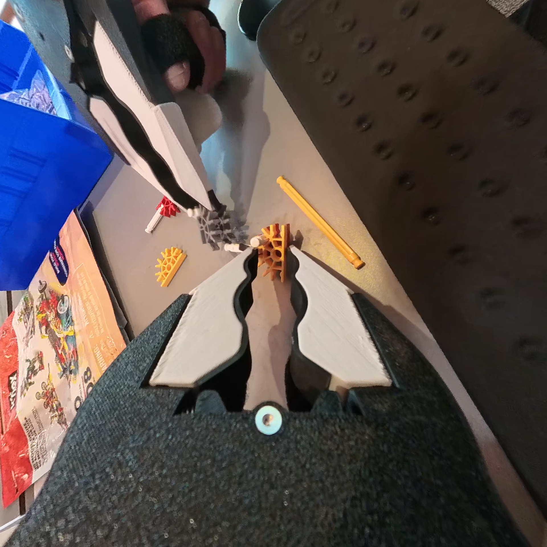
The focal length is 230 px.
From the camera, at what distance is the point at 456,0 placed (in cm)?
11.5

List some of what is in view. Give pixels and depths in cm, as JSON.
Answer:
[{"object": "yellow connector", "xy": [274, 251], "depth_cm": 14.8}]

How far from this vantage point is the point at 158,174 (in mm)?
163

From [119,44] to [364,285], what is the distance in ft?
0.58

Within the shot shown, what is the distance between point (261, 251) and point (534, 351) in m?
0.13

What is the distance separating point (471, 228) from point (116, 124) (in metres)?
0.21

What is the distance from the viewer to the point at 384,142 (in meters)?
0.12

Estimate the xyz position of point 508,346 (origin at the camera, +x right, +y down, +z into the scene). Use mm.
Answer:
(96, 30, 93)

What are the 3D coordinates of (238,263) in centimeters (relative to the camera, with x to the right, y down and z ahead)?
(-1.7, -0.5, 11.4)

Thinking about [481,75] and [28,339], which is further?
[28,339]

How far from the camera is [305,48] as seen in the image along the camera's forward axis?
15.1 centimetres

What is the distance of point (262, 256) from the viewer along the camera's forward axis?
151mm

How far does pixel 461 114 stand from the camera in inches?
4.26

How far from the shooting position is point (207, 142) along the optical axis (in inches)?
8.32

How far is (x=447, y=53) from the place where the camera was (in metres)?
0.11

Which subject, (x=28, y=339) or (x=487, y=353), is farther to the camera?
(x=28, y=339)

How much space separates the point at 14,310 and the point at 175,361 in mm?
491

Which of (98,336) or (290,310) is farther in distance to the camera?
(98,336)
